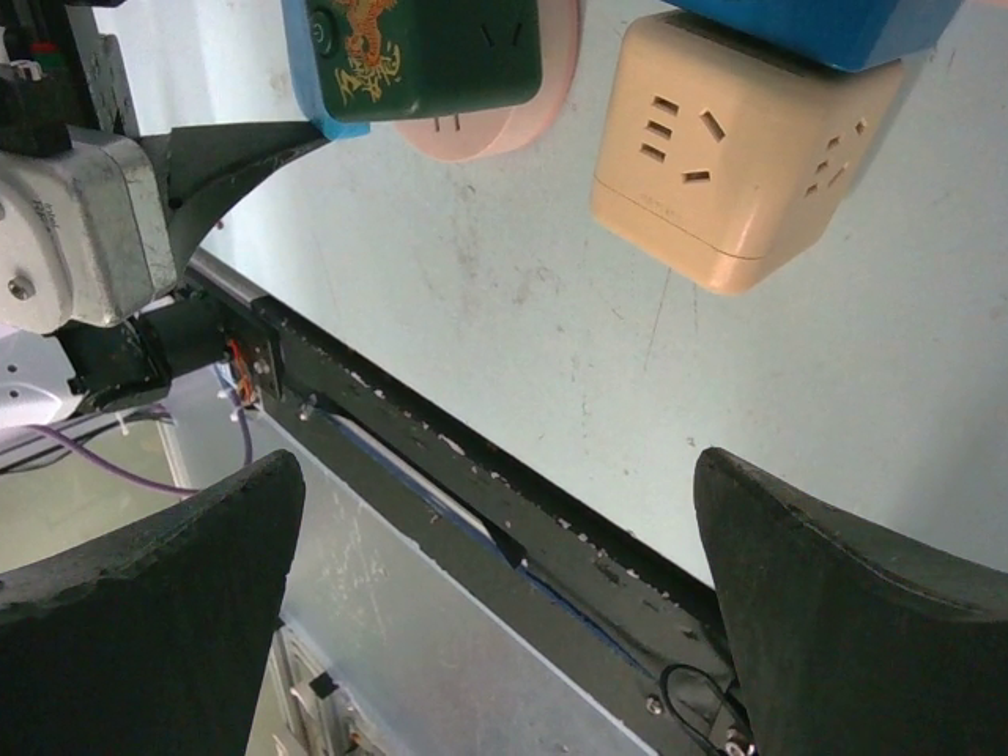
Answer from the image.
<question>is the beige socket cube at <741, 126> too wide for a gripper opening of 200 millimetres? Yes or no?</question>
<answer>No</answer>
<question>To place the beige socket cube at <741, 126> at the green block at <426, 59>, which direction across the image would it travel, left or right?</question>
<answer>Left</answer>
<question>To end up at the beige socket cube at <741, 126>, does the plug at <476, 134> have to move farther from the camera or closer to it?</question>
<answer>Closer</answer>
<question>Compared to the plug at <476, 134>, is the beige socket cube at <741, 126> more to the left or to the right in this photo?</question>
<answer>Right</answer>
